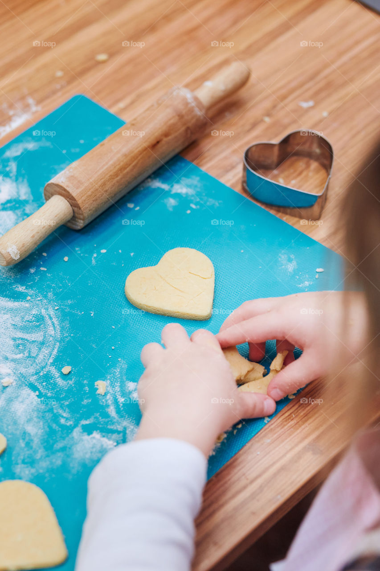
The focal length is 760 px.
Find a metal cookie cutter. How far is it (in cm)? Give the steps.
Location: (300, 165)
Edge pixels: (243, 177), (331, 167)
Span in the image = sqrt((331 - 243)**2 + (177 - 167)**2) = 89 px
Real span ~ 6.4 cm
Depth = focal length * real span / span in the image = 760 * 6.4 / 89 = 54.7 cm
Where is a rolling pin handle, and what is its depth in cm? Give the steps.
Location: (223, 84)
Edge pixels: (200, 100), (247, 67)
Span in the image = sqrt((247 - 200)**2 + (100 - 67)**2) = 57 px
Real span ~ 4.4 cm
Depth = focal length * real span / span in the image = 760 * 4.4 / 57 = 58.7 cm
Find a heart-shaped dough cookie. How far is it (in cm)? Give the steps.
Location: (174, 285)
Edge pixels: (125, 291), (213, 281)
Span in the image = sqrt((213 - 125)**2 + (291 - 281)**2) = 89 px
Real span ~ 5.8 cm
Depth = focal length * real span / span in the image = 760 * 5.8 / 89 = 49.5 cm
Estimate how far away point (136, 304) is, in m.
0.489
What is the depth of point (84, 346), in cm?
47.5
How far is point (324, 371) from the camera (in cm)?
44.6
